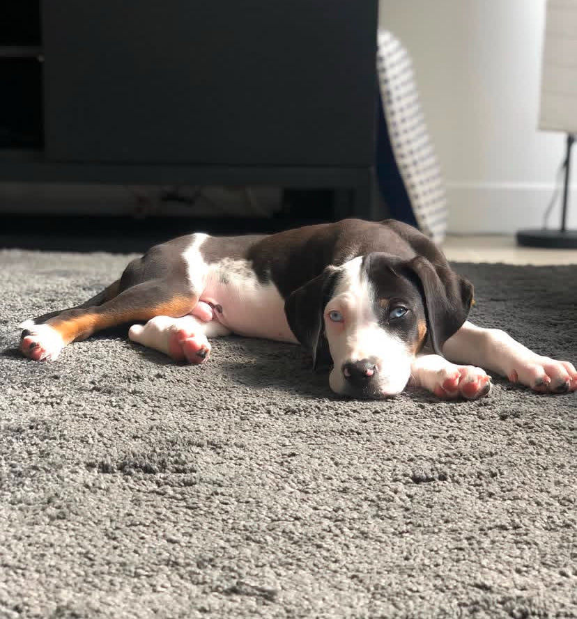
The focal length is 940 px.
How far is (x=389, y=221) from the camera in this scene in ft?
7.66

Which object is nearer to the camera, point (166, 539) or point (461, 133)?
point (166, 539)

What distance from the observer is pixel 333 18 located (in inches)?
151

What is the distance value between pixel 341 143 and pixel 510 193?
134cm

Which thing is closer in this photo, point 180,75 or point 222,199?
point 180,75

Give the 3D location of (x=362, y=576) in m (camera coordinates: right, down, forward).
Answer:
(0.09, 0.34, 1.19)

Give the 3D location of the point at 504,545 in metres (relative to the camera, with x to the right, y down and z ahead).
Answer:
(0.29, 0.32, 1.26)

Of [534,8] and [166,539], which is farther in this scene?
[534,8]

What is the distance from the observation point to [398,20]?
469 centimetres

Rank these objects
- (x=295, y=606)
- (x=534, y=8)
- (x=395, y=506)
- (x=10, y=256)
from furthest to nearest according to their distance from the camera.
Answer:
1. (x=534, y=8)
2. (x=10, y=256)
3. (x=395, y=506)
4. (x=295, y=606)

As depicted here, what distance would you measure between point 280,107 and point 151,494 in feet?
8.97

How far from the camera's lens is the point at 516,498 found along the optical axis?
4.62 feet

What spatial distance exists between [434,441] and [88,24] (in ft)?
9.18

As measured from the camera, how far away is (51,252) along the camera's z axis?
12.9 ft

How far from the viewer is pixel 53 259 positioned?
12.2 ft

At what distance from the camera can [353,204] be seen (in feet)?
13.1

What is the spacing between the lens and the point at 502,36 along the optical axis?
4734 mm

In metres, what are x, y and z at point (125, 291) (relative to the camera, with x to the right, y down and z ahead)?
(-0.39, -0.04, 2.24)

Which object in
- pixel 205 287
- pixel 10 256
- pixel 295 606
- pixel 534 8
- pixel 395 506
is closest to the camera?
pixel 295 606

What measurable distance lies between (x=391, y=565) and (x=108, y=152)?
3031 mm

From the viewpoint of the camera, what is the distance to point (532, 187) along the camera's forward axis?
16.1 feet

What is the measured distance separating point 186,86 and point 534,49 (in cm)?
193

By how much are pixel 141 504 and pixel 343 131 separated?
279cm
